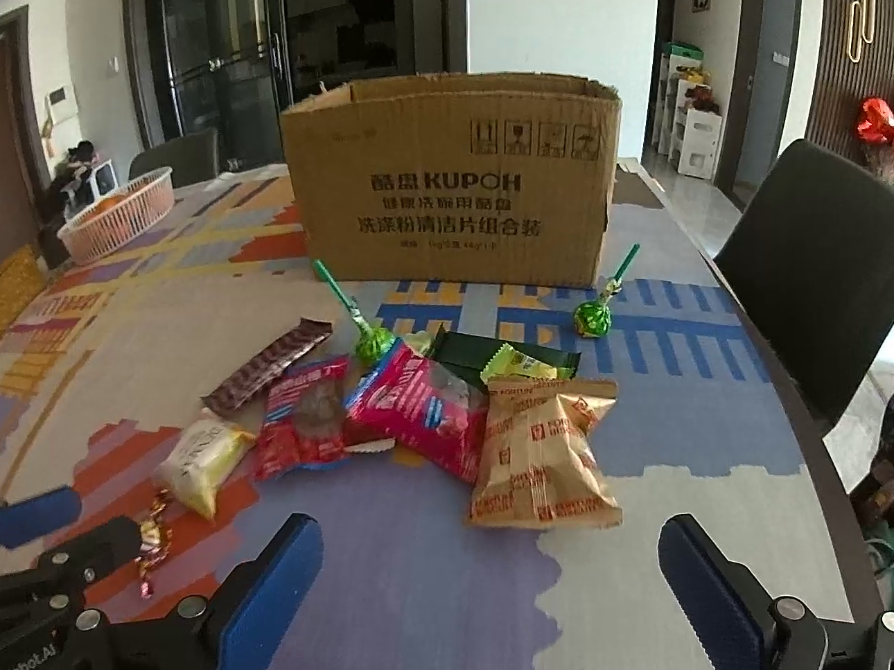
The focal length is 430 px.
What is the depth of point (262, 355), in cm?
25.6
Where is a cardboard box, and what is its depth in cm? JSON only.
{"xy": [425, 175], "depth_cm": 26.0}
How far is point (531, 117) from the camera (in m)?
0.222
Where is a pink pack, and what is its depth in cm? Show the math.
Pixel: (409, 398)
Endpoints: (408, 446), (447, 371)
Size in pixels = √((447 − 408)² + (446 − 371)²) = 85 px
Real size ≈ 4.2 cm
Depth = focal length × real size ÷ size in pixels = 430 × 4.2 ÷ 85 = 21.2 cm
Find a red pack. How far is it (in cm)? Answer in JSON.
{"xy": [302, 426], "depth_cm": 20.7}
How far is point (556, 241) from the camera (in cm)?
29.1
